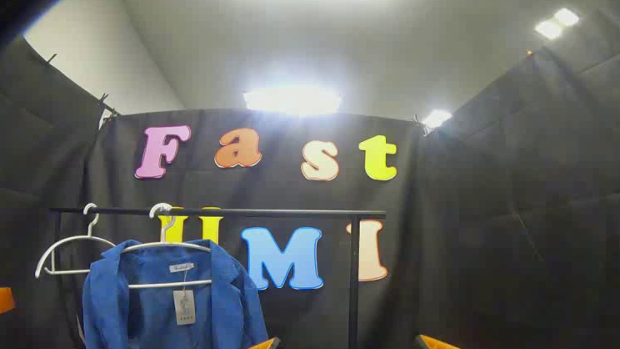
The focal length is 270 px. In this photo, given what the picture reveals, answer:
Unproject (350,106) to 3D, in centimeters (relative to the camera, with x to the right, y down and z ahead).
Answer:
(49.6, -101.9, 339.5)

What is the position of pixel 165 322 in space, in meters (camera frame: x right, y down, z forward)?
(-0.331, 0.334, 0.436)

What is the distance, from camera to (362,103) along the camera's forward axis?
327.8 cm

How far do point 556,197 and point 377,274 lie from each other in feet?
2.723

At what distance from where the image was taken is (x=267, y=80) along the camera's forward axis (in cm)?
293.8

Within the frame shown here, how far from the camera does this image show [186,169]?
1.224 m

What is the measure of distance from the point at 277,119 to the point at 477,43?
2.006 m

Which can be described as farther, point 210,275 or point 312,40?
point 312,40

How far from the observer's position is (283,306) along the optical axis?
1012 mm

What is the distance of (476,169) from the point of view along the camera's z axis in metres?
0.876

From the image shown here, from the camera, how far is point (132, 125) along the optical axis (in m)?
1.264

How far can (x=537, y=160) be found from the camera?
0.572 meters

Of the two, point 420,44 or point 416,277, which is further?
point 420,44

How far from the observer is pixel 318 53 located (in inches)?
95.19

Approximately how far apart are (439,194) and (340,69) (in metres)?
2.094

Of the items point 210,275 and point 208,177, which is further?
point 208,177

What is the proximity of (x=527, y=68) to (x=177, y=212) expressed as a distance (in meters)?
1.118

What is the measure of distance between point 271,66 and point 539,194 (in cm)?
273.5

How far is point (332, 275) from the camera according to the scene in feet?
3.592

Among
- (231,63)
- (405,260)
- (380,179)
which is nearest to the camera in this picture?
(405,260)

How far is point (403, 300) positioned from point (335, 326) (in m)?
0.343

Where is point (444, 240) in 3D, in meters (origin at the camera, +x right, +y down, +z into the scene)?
(0.554, 0.297, 0.976)

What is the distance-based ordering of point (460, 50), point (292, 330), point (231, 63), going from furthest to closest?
point (231, 63), point (460, 50), point (292, 330)
